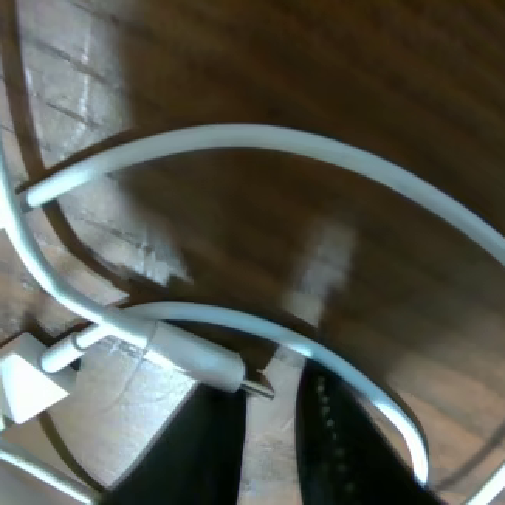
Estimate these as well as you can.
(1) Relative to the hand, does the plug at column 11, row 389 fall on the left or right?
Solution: Should be left.
